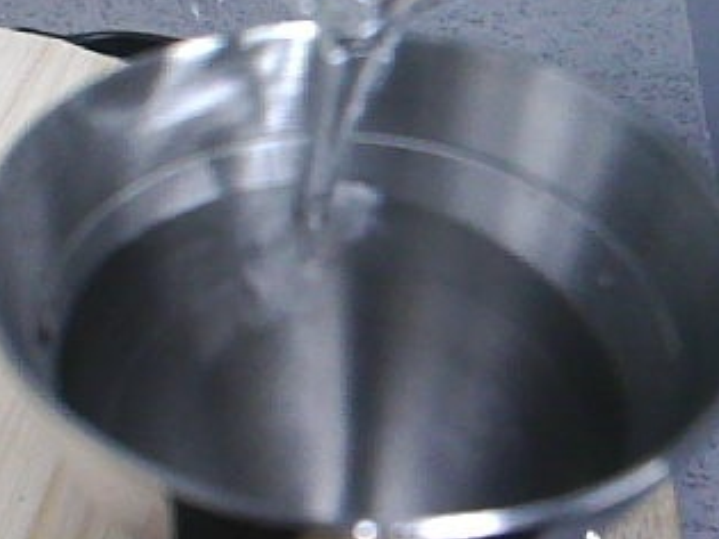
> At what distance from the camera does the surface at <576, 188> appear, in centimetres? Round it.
12
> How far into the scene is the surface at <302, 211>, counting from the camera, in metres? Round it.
0.12
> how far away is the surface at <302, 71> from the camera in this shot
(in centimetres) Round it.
12
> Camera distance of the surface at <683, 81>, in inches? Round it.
17
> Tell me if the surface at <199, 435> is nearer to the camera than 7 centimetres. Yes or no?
No.
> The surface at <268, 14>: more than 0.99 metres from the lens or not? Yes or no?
No.
